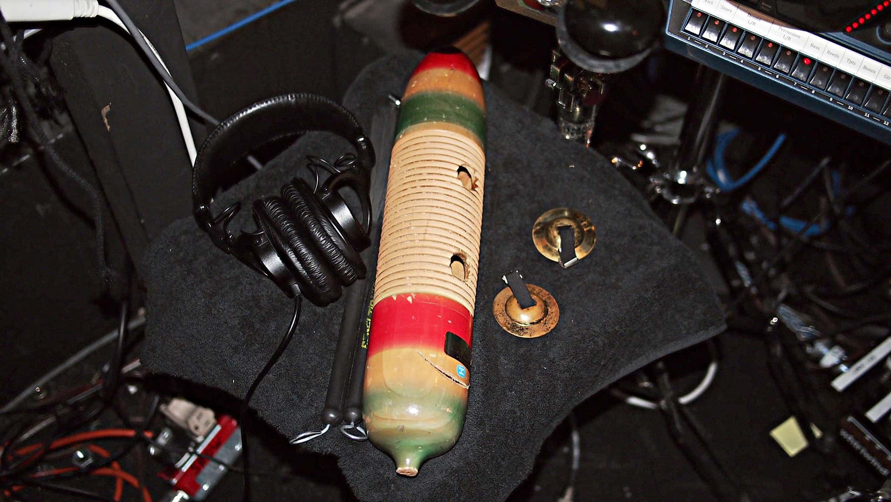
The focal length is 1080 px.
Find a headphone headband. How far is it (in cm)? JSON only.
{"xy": [268, 131], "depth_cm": 100.1}
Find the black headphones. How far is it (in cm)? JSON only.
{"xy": [300, 211], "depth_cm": 91.1}
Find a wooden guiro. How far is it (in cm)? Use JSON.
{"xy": [428, 263], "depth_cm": 90.4}
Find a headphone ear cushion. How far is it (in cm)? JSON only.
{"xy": [306, 242], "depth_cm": 91.0}
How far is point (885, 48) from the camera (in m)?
0.930
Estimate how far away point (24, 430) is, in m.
1.320
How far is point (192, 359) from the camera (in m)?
0.970
